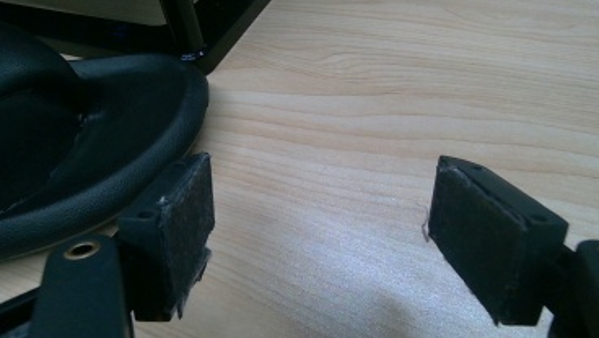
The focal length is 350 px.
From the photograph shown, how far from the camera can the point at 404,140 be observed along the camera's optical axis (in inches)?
6.66

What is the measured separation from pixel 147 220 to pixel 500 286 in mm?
74

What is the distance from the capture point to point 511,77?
19.4 cm

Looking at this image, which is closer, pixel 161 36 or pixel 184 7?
pixel 184 7

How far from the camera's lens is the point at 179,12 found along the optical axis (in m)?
0.18

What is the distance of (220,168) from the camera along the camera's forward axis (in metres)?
0.16

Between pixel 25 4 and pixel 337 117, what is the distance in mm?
277

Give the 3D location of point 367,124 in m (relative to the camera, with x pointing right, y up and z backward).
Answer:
(0.034, 0.022, -0.177)

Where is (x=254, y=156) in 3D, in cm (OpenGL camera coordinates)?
(-2.1, 0.6, -16.6)

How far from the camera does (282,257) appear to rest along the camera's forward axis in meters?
0.14

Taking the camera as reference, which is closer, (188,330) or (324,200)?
(188,330)

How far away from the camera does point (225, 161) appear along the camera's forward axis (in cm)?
16.5

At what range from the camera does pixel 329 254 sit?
5.31 inches

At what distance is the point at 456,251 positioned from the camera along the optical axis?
0.09 metres

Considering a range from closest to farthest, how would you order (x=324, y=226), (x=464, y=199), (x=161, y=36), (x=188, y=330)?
(x=464, y=199) < (x=188, y=330) < (x=324, y=226) < (x=161, y=36)

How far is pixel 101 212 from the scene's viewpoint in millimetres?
131

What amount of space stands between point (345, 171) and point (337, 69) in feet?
0.24

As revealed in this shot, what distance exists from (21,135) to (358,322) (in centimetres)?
15.6

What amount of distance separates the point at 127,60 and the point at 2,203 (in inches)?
3.50

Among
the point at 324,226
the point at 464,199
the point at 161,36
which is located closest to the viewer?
the point at 464,199

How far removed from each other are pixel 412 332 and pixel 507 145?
10.0 centimetres

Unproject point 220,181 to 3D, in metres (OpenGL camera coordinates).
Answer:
(-0.036, -0.006, -0.158)

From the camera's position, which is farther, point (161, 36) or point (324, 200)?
point (161, 36)
